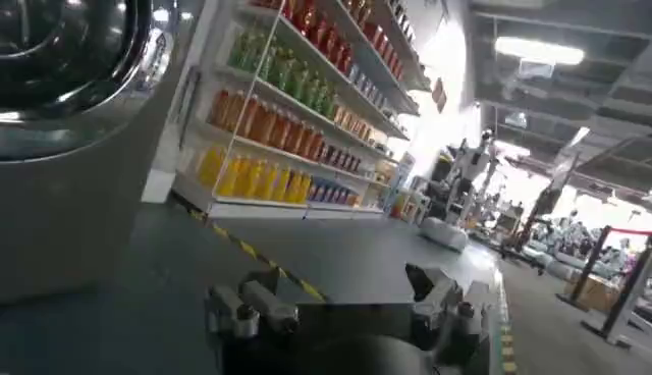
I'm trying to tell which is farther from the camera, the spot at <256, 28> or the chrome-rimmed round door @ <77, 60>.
The spot at <256, 28>.

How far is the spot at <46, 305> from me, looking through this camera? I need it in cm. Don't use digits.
Seventy centimetres.

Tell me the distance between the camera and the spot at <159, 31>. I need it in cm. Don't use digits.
Seventy centimetres.

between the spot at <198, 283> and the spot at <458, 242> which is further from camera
The spot at <458, 242>.

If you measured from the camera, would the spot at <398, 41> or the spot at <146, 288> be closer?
The spot at <146, 288>.

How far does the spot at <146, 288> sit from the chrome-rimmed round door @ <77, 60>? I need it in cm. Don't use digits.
Fifty-eight centimetres.

